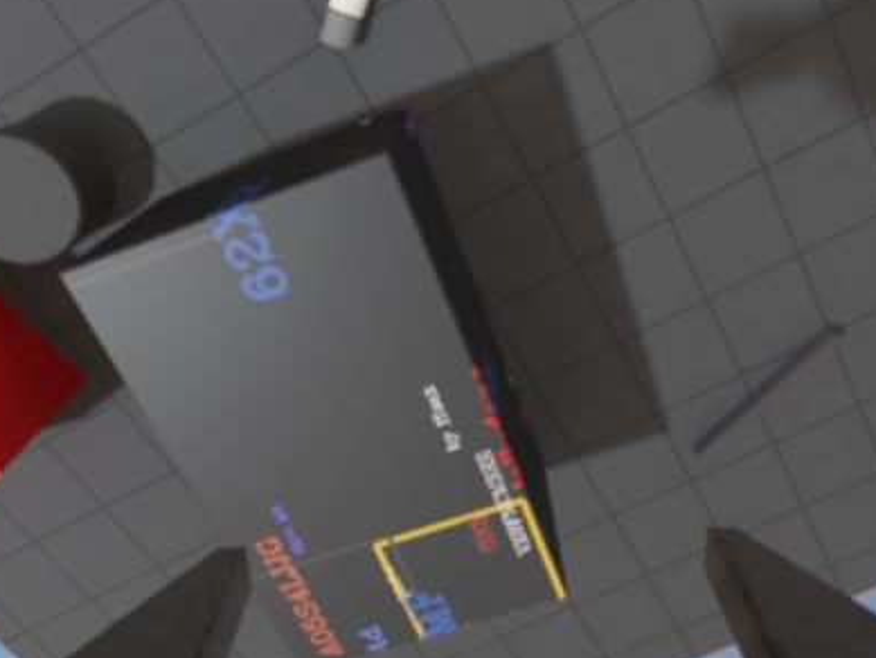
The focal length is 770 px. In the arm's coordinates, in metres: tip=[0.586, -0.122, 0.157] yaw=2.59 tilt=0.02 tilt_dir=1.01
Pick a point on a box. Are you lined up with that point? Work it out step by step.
Box: pixel (332, 390)
Spot straight below the gripper: (464, 218)
Error right in the picture: about -0.038 m
Error up in the picture: about -0.026 m
Picture right, in the arm's axes = (cos(yaw), sin(yaw)) = (cos(2.59), sin(2.59)) = (-0.852, 0.524)
Picture up, in the arm's axes = (-sin(yaw), cos(yaw)) = (-0.524, -0.852)
Move = error right * picture right + error up * picture up = -0.038 * (-0.852, 0.524) + (-0.026) * (-0.524, -0.852) = (0.046, 0.002) m
Target = tip + move = (0.586, -0.122) + (0.046, 0.002) = (0.632, -0.120) m
Length of the move = sqrt(0.046^2 + 0.002^2) = 0.046 m
Lined up (within 0.02 m)? 0.046 >= 0.02, so no
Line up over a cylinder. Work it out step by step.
Cylinder: pixel (30, 190)
Spot straight below the gripper: (464, 218)
Error right in the picture: about -0.134 m
Error up in the picture: about 0.022 m
Picture right, in the arm's axes = (cos(yaw), sin(yaw)) = (cos(2.59), sin(2.59)) = (-0.852, 0.524)
Picture up, in the arm's axes = (-sin(yaw), cos(yaw)) = (-0.524, -0.852)
Move = error right * picture right + error up * picture up = -0.134 * (-0.852, 0.524) + 0.022 * (-0.524, -0.852) = (0.103, -0.089) m
Target = tip + move = (0.586, -0.122) + (0.103, -0.089) = (0.689, -0.211) m
Length of the move = sqrt(0.103^2 + (-0.089)^2) = 0.136 m
Lined up before moving (within 0.02 m)? 0.136 >= 0.02, so no
